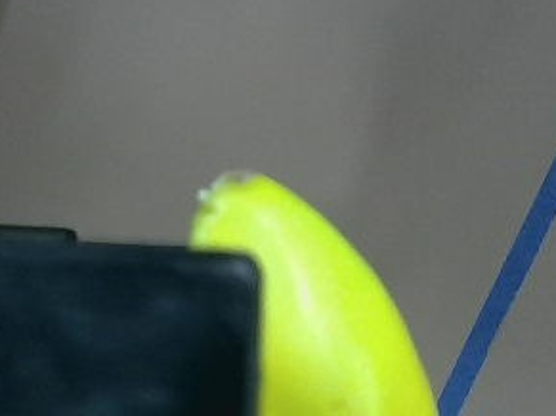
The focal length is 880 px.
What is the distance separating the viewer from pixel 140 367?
81 millimetres

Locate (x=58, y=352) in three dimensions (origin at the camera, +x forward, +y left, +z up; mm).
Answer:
(79, 20, -13)

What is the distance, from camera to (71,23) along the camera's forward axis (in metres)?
0.441

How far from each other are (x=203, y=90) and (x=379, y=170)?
3.68 inches

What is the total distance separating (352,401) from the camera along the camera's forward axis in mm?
125

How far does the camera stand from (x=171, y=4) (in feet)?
1.370

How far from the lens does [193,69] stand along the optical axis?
0.414m

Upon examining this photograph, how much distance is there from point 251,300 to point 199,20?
34.4 cm

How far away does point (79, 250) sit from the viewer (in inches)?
3.15

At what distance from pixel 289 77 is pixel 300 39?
0.058 feet

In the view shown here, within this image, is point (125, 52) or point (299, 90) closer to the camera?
point (299, 90)

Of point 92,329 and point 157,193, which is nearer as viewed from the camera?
point 92,329

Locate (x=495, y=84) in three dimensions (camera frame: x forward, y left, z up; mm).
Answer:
(359, -89, 50)

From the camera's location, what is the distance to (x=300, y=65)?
0.392 metres

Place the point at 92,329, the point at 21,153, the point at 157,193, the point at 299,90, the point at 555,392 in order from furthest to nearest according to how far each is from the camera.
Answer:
the point at 21,153 > the point at 157,193 > the point at 299,90 > the point at 555,392 > the point at 92,329

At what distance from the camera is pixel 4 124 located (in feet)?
1.510

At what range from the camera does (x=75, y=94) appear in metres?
0.442

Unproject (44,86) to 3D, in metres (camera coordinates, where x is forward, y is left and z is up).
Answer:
(0.449, 0.119, 0.062)

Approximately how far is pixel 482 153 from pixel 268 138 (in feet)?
0.317

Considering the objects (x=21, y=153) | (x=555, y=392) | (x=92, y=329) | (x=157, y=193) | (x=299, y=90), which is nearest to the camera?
(x=92, y=329)

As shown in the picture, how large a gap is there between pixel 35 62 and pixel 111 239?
9.9 cm

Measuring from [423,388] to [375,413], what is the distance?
1.3 cm

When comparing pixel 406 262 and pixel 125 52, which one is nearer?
pixel 406 262
